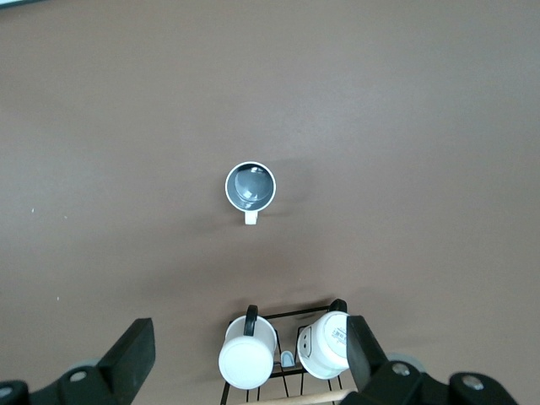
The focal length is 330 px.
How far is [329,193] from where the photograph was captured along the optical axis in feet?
2.026

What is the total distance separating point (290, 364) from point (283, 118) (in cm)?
42.3

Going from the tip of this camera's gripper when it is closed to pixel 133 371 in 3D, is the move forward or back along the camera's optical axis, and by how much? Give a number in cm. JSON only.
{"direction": "back", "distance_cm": 3.6}

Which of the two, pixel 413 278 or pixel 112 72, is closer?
pixel 112 72

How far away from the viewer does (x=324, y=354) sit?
49.9 cm

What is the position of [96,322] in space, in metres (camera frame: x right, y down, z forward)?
(-0.360, 0.244, 0.664)

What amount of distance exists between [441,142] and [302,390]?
0.532m

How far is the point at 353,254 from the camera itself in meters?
0.633

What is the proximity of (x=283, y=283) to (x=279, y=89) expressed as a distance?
1.210 ft

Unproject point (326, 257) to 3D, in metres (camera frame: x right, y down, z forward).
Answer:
(0.105, 0.105, 0.636)

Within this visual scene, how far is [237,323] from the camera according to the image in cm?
57.6

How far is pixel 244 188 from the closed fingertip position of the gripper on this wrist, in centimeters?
44.7

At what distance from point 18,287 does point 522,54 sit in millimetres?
1056

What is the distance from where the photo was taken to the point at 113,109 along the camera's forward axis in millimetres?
601

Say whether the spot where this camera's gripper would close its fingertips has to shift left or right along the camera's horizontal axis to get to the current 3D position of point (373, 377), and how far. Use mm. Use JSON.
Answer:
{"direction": "right", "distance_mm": 43}

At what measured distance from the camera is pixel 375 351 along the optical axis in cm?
11.7

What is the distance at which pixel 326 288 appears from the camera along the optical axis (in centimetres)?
64.5

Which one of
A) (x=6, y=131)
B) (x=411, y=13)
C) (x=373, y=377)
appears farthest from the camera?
(x=6, y=131)

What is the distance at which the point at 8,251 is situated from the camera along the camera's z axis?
0.645 m

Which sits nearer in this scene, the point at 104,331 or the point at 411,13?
the point at 411,13

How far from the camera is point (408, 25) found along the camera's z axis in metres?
0.570

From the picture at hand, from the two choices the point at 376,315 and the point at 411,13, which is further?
the point at 376,315

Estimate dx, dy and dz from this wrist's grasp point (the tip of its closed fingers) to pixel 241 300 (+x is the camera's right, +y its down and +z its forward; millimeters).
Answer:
(-50, 134, 489)

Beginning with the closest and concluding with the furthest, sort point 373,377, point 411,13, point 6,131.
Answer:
point 373,377 < point 411,13 < point 6,131

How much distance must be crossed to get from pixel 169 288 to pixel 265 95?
1.369ft

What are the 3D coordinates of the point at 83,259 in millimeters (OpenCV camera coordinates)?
(-376, 111, 645)

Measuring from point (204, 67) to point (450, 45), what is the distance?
0.439 meters
